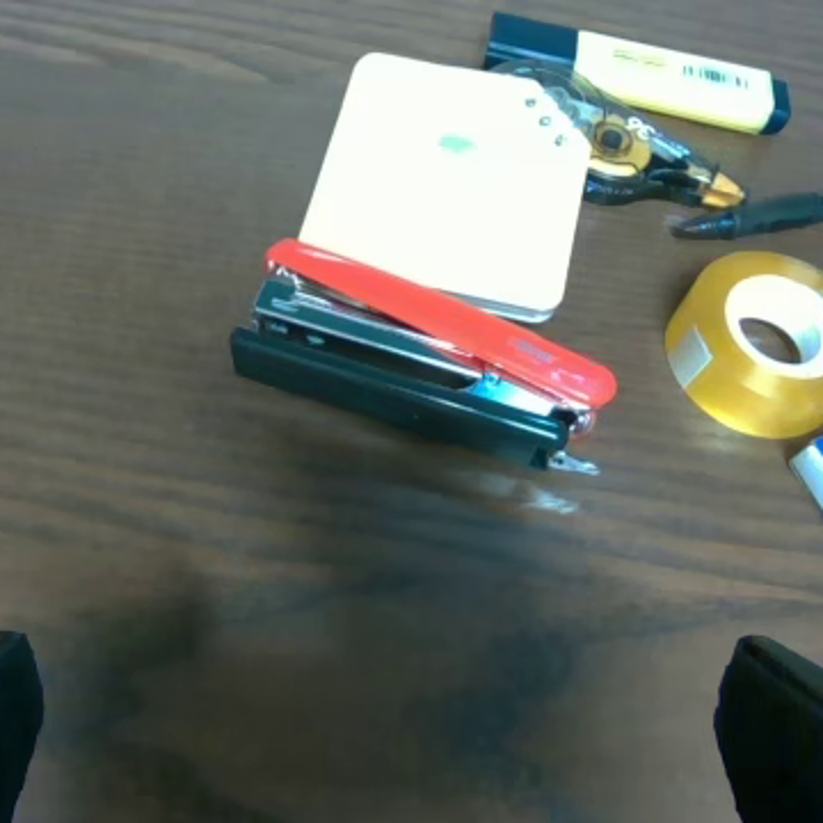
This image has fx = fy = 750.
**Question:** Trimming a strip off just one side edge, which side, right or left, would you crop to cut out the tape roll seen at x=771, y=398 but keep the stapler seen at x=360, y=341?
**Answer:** Right

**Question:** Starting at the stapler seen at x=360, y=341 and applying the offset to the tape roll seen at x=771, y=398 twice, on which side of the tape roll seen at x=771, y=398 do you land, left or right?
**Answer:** Right

